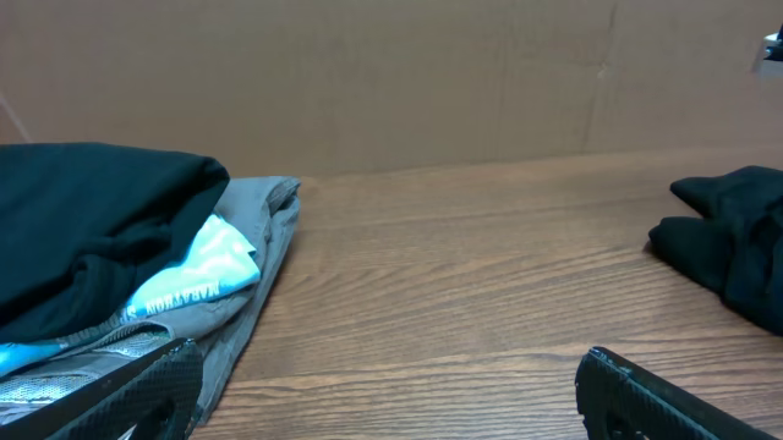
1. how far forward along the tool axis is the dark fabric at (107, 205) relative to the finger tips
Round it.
I'd say 19 centimeters.
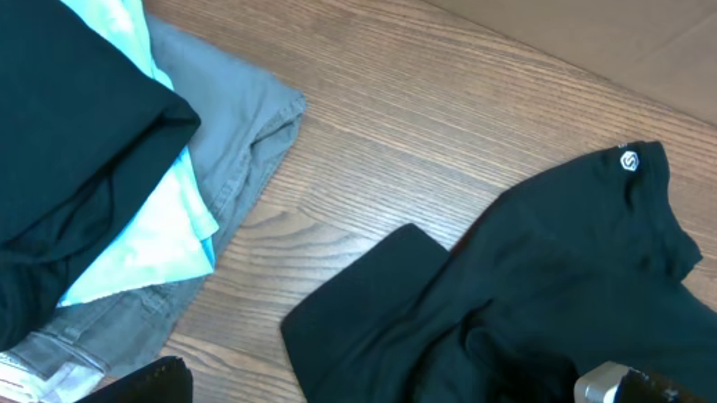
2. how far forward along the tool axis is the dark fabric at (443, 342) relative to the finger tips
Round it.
I'd say 23 centimeters.
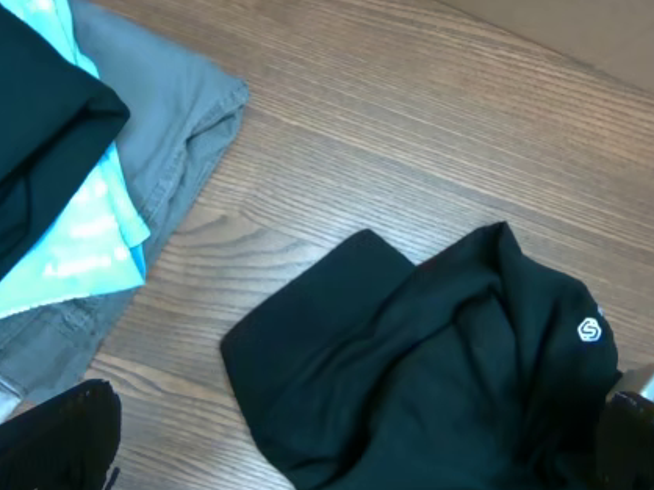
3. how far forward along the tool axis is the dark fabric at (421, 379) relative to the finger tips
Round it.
I'd say 22 centimeters.
